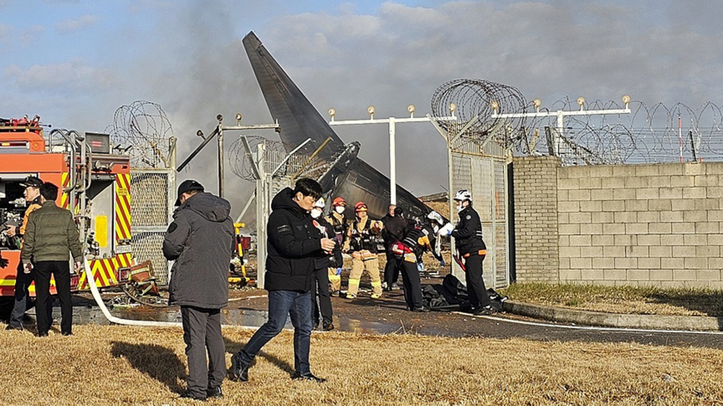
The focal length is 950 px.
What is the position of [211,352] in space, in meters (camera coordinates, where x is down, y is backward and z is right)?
(1.13, -7.19, -1.13)

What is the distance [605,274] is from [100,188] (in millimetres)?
8510

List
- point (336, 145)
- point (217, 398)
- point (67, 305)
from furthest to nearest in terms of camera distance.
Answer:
point (336, 145) → point (67, 305) → point (217, 398)

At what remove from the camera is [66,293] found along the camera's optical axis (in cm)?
1053

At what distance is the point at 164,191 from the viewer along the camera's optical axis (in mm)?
18719

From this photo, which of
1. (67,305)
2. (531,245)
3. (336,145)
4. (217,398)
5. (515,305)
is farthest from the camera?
(336,145)

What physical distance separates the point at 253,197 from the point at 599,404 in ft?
54.1

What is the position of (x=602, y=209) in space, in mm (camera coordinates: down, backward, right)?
(106, -16422, 4163)

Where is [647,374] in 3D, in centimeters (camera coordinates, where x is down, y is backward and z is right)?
(138, -764, 230)

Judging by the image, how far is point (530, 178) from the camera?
1691 centimetres

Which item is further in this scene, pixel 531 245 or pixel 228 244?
pixel 531 245

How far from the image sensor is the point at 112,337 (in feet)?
33.1

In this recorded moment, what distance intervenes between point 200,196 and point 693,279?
1125 cm

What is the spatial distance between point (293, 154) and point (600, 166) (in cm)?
640

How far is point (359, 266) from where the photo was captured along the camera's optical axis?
16.0m

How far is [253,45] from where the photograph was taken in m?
32.2

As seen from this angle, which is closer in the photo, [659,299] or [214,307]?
[214,307]

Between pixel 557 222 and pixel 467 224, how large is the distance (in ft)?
12.9

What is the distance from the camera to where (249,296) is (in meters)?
16.4

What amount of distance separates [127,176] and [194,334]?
736 cm

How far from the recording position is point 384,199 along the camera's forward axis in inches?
1270

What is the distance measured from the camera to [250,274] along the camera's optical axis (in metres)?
21.3

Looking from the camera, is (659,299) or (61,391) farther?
(659,299)
